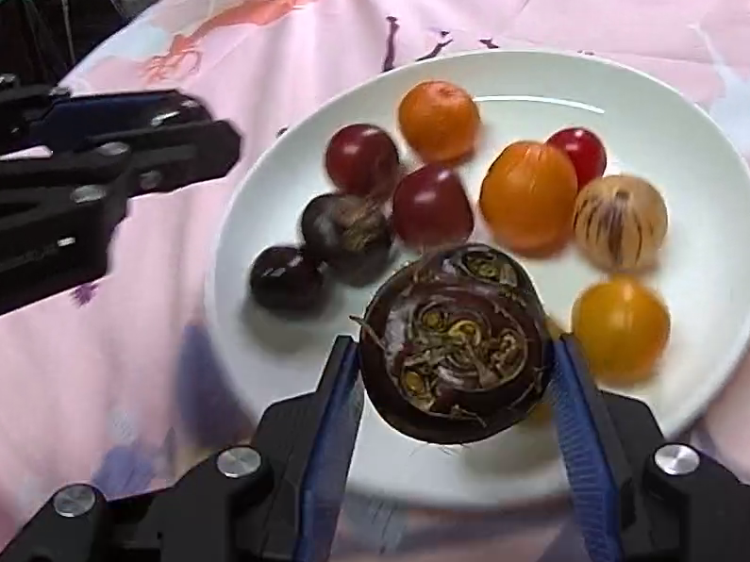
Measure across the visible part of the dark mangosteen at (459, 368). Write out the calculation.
Physical size ≈ 4.0 cm
Opposite edges: (422, 255), (484, 440)
Apparent size = √((484 − 422)² + (440 − 255)²) = 195 px
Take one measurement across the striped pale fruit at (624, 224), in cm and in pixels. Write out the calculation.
Physical size ≈ 3.9 cm
Opposite edges: (573, 222), (667, 226)
Apparent size = √((667 − 573)² + (226 − 222)²) = 94 px
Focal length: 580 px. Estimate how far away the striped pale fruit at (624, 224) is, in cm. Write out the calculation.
Depth = focal length × physical size ÷ apparent size = 580 × 3.9 ÷ 94 = 24.1 cm
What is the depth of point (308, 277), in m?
0.250
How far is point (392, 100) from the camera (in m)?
0.335
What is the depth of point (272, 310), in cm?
25.3
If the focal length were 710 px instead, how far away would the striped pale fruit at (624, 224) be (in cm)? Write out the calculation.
Depth = focal length × physical size ÷ apparent size = 710 × 3.9 ÷ 94 = 29.5 cm
